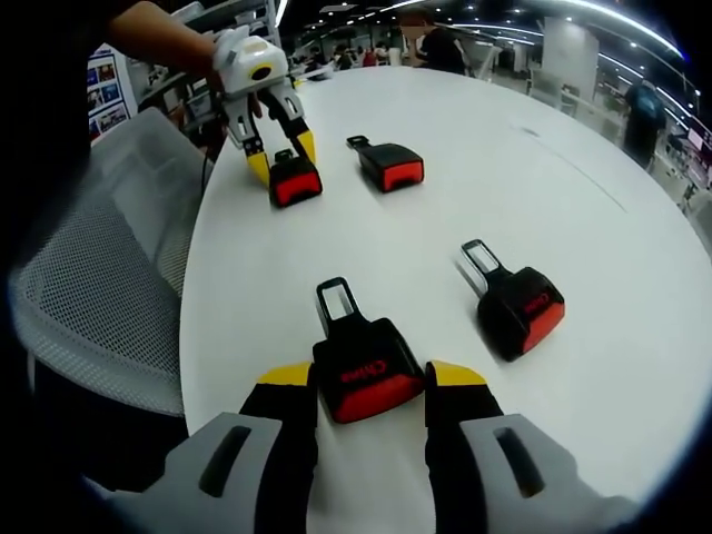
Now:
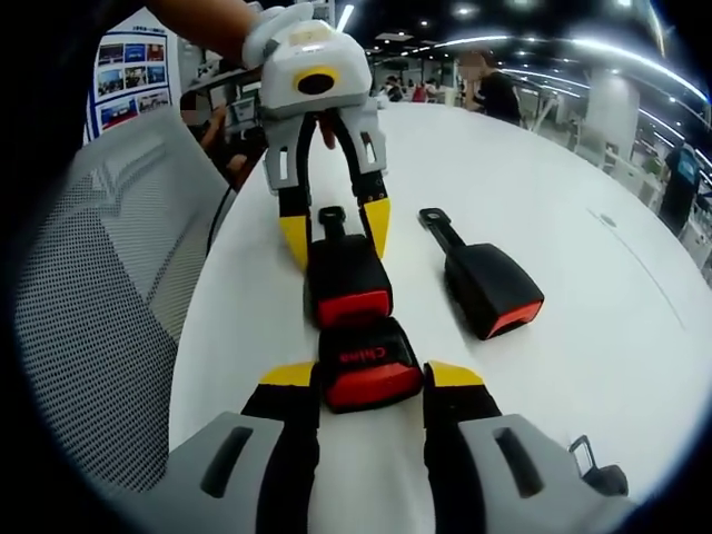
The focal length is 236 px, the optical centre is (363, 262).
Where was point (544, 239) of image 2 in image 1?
[453, 143]
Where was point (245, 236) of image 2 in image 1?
[225, 184]
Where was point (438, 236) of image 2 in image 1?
[359, 150]
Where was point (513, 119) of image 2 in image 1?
[458, 70]
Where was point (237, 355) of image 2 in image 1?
[228, 240]
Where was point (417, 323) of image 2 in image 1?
[342, 194]
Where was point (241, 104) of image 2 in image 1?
[196, 100]
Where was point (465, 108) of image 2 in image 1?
[410, 65]
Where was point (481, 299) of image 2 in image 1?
[378, 168]
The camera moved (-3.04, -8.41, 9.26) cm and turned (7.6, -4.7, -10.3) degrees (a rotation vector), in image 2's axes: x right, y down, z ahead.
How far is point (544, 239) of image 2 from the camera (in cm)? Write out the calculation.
Match in image 1: (453, 143)
Lens distortion: too large to triangulate
Depth by eye ≈ 22.5 cm
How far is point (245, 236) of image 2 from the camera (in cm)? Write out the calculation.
Match in image 1: (225, 184)
Lens distortion: too large to triangulate
Depth by eye ≈ 25.2 cm
